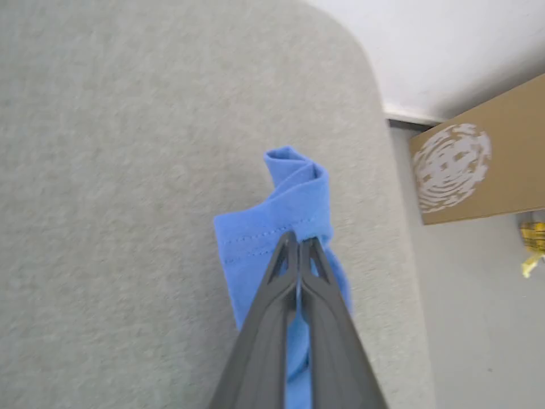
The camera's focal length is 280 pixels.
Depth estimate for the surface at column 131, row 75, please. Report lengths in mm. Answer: 163 millimetres or so.
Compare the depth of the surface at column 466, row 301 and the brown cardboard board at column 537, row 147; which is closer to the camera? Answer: The brown cardboard board at column 537, row 147, by the look of it.
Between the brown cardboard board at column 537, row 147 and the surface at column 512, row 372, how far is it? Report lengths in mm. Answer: I get 672 millimetres.
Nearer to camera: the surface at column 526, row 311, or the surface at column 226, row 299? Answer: The surface at column 226, row 299 is nearer the lens.
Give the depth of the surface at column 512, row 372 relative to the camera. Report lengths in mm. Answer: Estimated at 717 millimetres.
